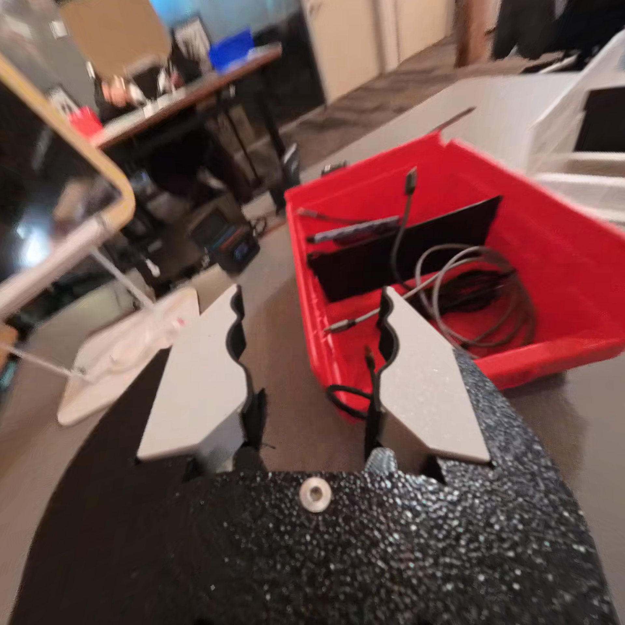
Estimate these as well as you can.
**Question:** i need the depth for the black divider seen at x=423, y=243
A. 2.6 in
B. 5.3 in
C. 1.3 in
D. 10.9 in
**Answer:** D.

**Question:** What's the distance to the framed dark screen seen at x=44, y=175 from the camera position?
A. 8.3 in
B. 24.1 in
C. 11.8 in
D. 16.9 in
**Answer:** C.

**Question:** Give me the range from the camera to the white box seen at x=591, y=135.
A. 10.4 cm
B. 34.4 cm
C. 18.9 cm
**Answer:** B.

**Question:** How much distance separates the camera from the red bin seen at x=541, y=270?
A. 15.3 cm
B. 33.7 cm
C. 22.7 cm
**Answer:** C.

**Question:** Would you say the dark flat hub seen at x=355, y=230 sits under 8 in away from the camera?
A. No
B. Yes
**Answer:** A.

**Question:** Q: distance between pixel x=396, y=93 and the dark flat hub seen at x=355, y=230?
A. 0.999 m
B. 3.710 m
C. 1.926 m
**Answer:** B.

